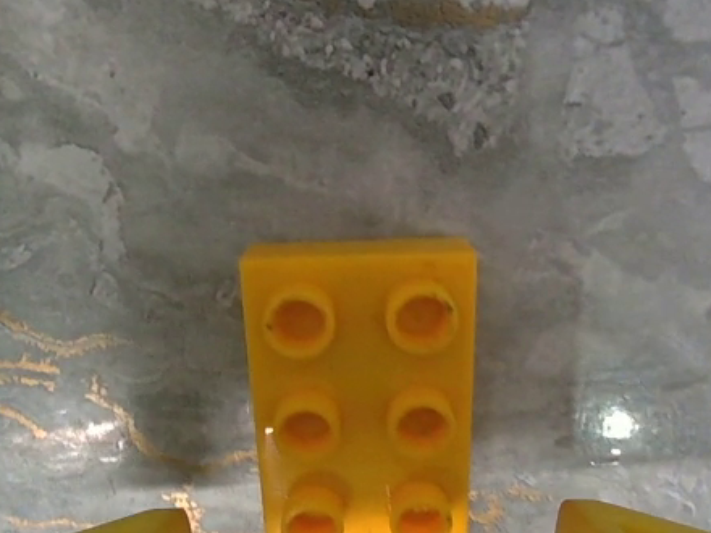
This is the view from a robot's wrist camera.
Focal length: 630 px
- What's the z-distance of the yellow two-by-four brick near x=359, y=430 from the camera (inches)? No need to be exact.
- I'd say 4 in.
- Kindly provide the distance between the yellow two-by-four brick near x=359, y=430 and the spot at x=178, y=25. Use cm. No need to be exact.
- Somewhere around 6 cm.
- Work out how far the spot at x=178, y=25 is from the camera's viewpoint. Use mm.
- 84 mm.
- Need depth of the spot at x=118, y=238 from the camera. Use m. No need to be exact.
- I'd estimate 0.09 m.
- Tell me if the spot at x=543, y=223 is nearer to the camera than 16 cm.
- yes
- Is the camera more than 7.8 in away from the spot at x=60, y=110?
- no
